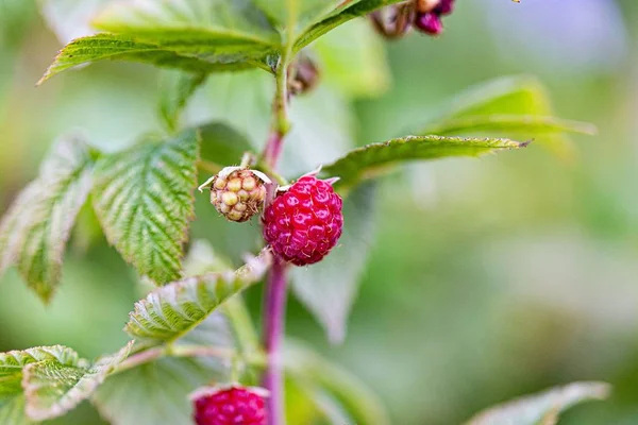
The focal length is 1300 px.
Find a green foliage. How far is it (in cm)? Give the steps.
Location: (408, 151)
Edges: (323, 168), (525, 142)
Span in pixels = sqrt((525 - 323)**2 + (168 - 142)**2) = 204 px
Real span ~ 4.9 cm
Depth = focal length * real span / span in pixels = 1300 * 4.9 / 204 = 31.2 cm
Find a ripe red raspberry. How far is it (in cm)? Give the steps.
Location: (304, 221)
Edges: (284, 258), (325, 182)
Span in pixels = sqrt((325 - 284)**2 + (258 - 182)**2) = 86 px
Real span ~ 2.0 cm
Depth = focal length * real span / span in pixels = 1300 * 2.0 / 86 = 30.2 cm
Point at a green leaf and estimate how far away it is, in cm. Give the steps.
Location: (129, 53)
Edges: (59, 53), (250, 66)
Span in pixels = sqrt((250 - 59)**2 + (66 - 53)**2) = 191 px
Real span ~ 4.2 cm
Depth = focal length * real span / span in pixels = 1300 * 4.2 / 191 = 28.6 cm
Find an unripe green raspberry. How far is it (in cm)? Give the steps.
Location: (237, 192)
Edges: (200, 190), (265, 191)
Span in pixels = sqrt((265 - 200)**2 + (191 - 190)**2) = 65 px
Real span ~ 1.5 cm
Depth = focal length * real span / span in pixels = 1300 * 1.5 / 65 = 30.0 cm
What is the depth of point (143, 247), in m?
0.30
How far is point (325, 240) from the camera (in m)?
0.30
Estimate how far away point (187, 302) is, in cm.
28.1
